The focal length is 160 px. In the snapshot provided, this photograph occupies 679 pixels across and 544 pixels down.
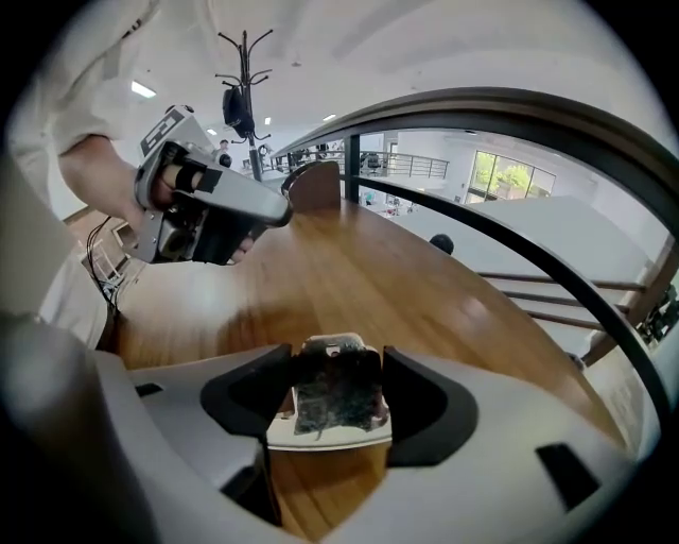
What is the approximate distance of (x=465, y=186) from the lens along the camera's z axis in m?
5.79

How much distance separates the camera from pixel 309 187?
1.445ft

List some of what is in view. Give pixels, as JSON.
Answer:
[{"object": "coat stand", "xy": [245, 64]}]

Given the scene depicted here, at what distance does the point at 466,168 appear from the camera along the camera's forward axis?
210.12 inches

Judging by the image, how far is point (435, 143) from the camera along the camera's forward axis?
17.710ft

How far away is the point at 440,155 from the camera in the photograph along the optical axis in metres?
5.73

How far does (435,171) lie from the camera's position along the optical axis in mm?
6223

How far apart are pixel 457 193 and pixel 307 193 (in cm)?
891.4

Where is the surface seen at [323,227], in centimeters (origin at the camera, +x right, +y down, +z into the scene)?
(-3.8, -10.6, 38.5)

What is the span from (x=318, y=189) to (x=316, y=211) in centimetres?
6.9

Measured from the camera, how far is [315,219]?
0.43 meters

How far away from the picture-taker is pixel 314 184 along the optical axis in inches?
17.40

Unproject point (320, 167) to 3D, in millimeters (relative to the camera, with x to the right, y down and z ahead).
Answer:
(-51, -304, 421)
